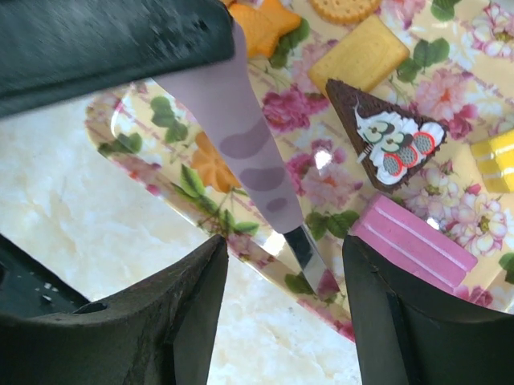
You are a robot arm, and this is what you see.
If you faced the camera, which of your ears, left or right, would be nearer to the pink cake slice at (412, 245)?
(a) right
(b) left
(b) left
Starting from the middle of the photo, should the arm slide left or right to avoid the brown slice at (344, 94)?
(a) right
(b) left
(b) left
